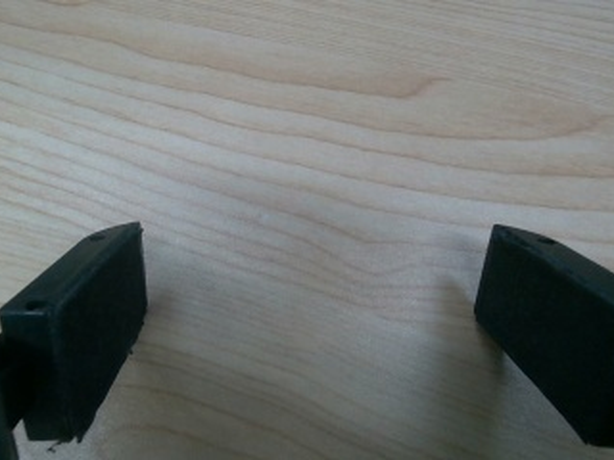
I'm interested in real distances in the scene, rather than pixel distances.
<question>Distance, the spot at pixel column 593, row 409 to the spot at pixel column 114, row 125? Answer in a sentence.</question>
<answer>It's about 0.134 metres.</answer>
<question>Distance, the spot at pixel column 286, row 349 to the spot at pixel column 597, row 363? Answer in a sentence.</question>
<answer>It's about 0.059 metres.</answer>
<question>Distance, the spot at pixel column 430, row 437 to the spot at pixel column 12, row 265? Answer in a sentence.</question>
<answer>It's about 0.111 metres.</answer>
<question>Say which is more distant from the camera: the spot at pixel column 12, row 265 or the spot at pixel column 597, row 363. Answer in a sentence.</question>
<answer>The spot at pixel column 12, row 265 is more distant.</answer>
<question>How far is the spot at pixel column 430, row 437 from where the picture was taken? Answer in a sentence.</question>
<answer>That's 0.093 metres.</answer>
